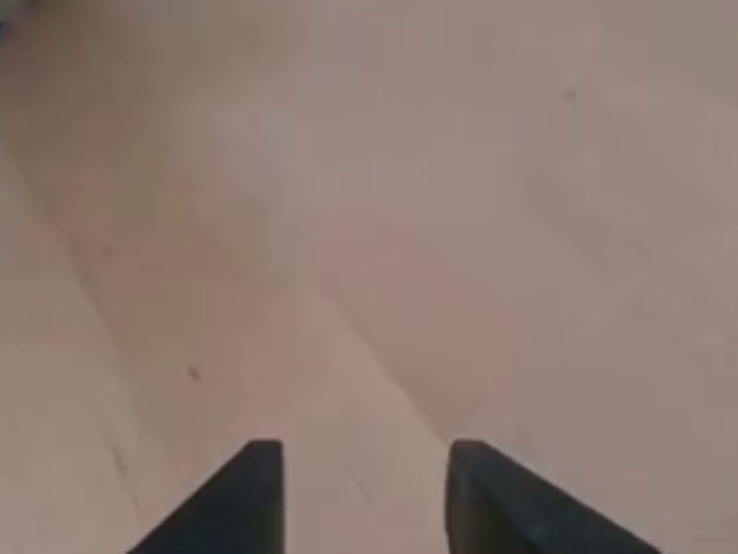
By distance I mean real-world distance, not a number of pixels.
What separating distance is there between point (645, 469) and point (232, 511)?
9.8 cm

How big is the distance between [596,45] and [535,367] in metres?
0.085

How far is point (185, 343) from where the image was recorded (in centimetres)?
19.9

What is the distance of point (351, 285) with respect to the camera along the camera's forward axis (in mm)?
196

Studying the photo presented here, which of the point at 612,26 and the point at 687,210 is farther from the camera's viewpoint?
the point at 612,26

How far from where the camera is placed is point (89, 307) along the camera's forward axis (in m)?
0.212

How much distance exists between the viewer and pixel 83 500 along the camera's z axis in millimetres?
182

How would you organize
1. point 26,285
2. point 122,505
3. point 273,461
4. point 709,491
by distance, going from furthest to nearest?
1. point 26,285
2. point 122,505
3. point 709,491
4. point 273,461

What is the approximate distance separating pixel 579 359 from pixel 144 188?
11.9 centimetres

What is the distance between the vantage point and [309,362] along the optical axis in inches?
7.38

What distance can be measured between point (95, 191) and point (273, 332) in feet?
0.241

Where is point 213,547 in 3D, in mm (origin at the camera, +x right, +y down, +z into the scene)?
(-13, 23, 75)

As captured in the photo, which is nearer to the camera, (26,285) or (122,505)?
(122,505)

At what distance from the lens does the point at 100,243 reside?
0.222m

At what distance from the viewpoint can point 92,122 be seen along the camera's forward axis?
25.0cm

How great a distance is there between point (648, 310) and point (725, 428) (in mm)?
27

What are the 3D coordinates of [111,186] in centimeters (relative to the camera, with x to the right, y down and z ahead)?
(-6.8, -2.4, 23.3)

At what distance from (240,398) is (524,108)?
92mm

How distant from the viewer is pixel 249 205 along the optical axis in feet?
0.712

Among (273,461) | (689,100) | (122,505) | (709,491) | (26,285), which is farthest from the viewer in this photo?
(26,285)

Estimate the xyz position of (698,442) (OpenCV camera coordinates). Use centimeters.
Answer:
(5.7, 2.9, 15.9)

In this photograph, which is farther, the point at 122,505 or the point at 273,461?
the point at 122,505

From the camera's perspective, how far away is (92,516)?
0.588ft
